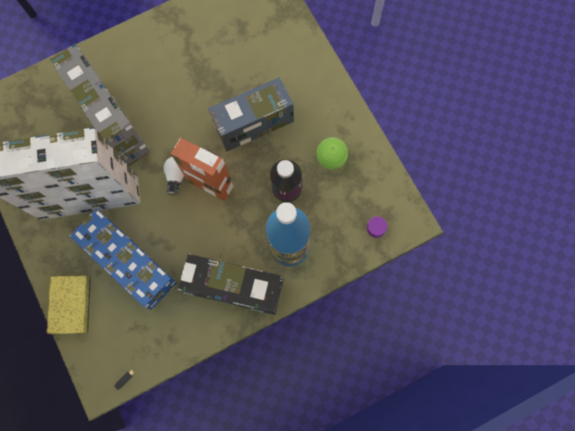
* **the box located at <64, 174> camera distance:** 1.05 metres.
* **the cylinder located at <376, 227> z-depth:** 1.23 metres.
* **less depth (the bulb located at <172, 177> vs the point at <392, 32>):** The bulb located at <172, 177>.
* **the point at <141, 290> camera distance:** 1.17 metres.
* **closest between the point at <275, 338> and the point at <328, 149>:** The point at <328, 149>.
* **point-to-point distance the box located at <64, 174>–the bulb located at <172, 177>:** 0.25 metres.
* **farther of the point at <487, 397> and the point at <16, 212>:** The point at <16, 212>.
